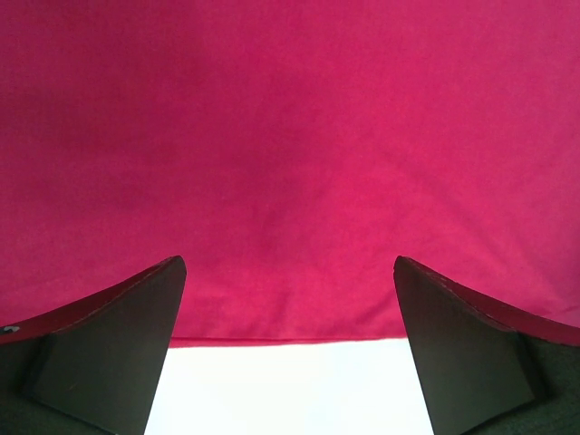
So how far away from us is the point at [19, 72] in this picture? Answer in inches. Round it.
6
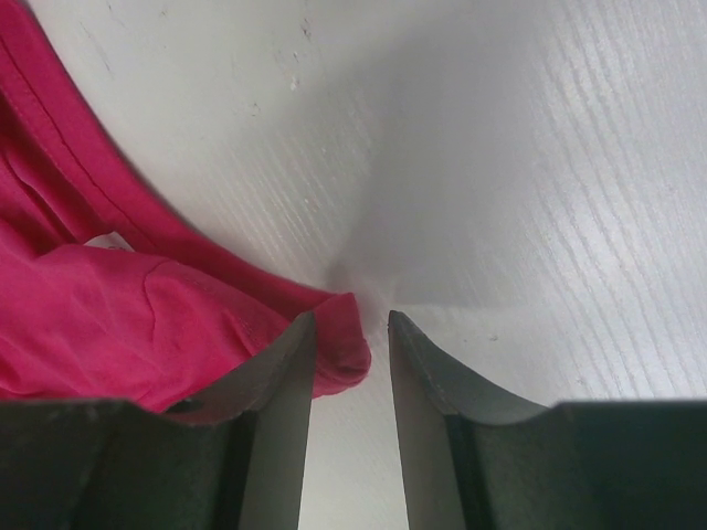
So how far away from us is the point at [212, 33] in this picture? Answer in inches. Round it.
5
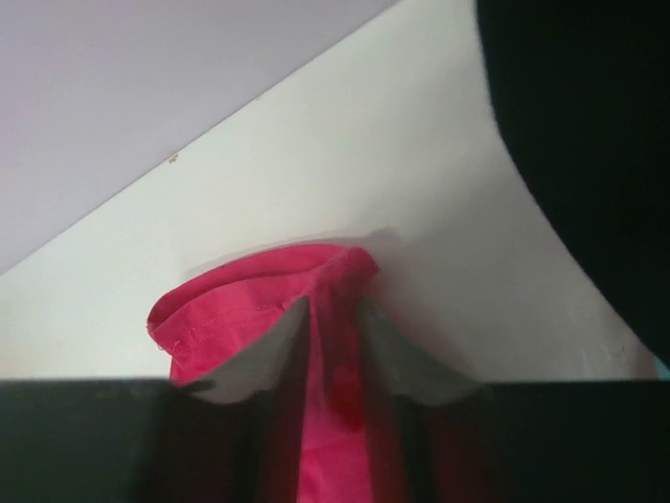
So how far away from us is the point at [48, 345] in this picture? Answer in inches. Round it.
15
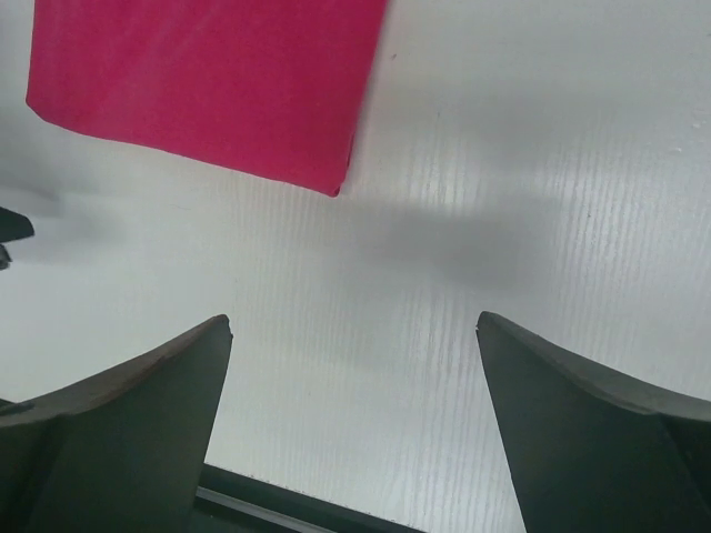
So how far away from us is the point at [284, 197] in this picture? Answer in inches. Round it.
9
